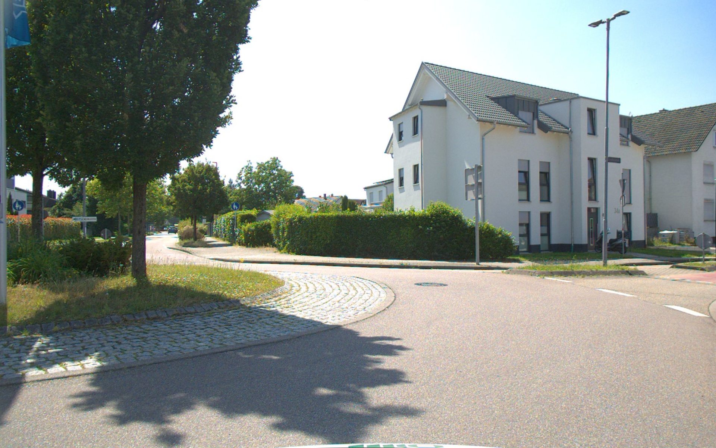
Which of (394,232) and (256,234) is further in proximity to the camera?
(256,234)

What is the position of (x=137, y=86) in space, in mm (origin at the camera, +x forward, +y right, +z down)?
(9541, -3583, -2017)

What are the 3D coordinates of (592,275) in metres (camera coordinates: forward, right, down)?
(18.30, 6.94, 1.60)

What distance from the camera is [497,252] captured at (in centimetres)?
2775

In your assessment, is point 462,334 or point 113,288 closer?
point 462,334

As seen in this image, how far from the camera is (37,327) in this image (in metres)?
7.43

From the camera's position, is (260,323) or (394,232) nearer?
(260,323)

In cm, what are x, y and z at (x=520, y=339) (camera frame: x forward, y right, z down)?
(760, 197, 143)

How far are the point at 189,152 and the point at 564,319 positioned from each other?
689 cm

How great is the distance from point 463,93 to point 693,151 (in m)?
22.8

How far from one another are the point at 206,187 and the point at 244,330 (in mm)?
37271

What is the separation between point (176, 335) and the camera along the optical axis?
7383 millimetres

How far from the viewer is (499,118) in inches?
1260

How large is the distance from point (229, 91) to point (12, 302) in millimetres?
4772

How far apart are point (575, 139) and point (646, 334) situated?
28.8 m

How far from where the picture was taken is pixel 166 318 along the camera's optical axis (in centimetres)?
853

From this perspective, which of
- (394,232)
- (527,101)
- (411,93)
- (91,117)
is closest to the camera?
(91,117)

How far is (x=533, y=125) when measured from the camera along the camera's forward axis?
34.7 metres

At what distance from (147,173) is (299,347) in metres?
4.81

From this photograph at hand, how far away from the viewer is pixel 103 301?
29.3 feet

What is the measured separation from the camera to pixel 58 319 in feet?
25.9

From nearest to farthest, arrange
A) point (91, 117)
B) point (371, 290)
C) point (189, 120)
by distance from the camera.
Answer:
point (189, 120) → point (91, 117) → point (371, 290)

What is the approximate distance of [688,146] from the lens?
46.2 meters
